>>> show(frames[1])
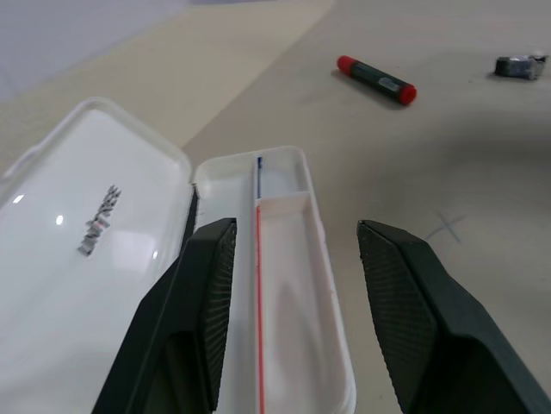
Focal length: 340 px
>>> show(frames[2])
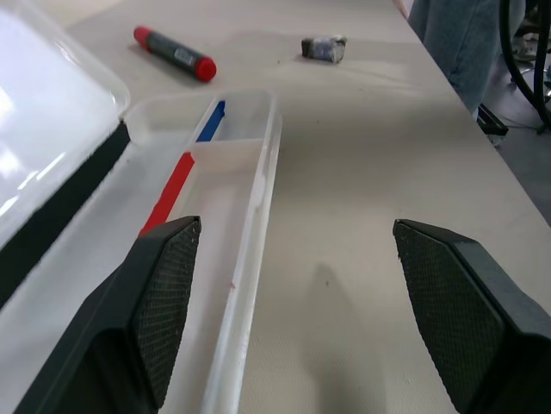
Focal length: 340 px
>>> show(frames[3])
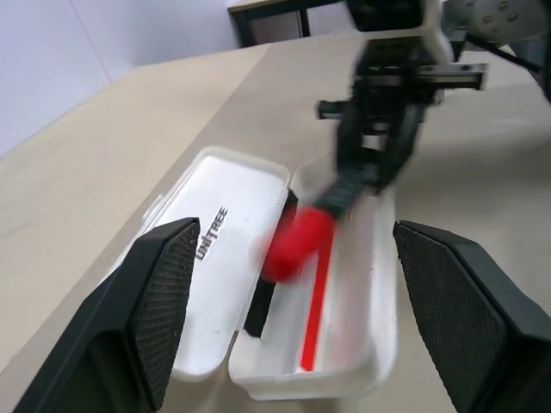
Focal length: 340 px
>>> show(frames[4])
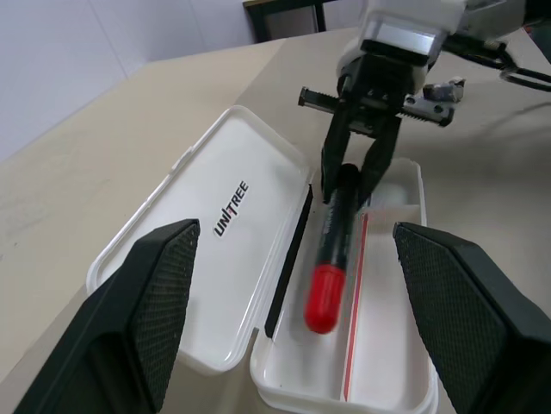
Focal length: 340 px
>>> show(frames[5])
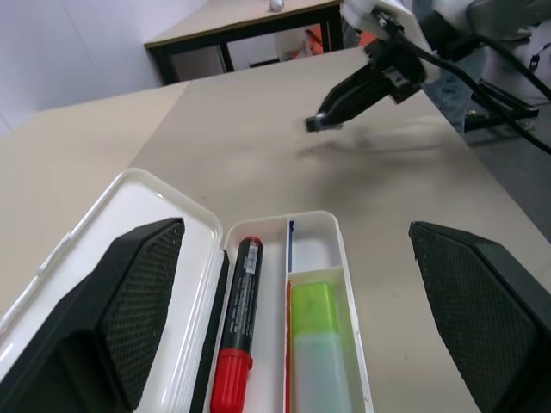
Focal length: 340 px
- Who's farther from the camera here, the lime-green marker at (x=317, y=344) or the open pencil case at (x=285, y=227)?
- the open pencil case
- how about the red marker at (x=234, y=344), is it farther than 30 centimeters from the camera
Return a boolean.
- false
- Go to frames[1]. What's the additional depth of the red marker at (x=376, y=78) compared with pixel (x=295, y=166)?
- 7.8 centimeters.
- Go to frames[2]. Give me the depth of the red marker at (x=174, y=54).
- Maybe 31.2 centimeters.
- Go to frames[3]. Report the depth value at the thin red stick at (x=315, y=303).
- About 20.7 centimeters from the camera.
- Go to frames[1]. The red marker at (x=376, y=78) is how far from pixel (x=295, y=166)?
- Looks like 16.0 centimeters.
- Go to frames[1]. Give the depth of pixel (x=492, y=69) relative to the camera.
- I'd say 36.4 centimeters.
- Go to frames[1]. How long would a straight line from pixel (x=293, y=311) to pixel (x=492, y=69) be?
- Somewhere around 35.5 centimeters.
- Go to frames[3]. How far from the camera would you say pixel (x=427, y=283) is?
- Estimated at 8.3 centimeters.
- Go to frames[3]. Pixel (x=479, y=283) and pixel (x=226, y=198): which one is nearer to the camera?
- Pixel (x=479, y=283).
